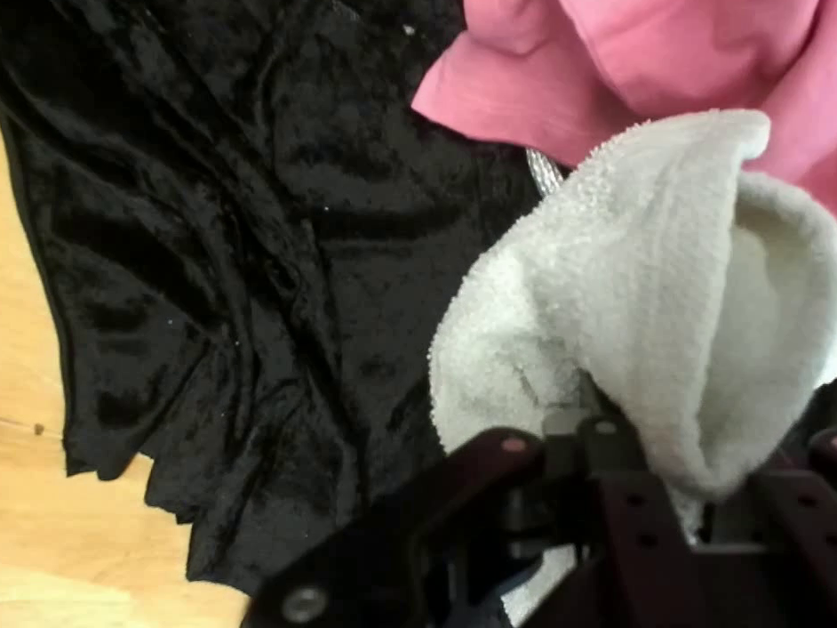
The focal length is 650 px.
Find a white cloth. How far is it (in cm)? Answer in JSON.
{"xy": [673, 282], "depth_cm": 12.6}
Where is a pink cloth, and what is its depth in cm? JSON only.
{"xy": [574, 61], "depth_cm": 26.7}
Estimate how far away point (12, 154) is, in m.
0.299
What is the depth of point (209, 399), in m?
0.312
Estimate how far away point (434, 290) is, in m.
0.327
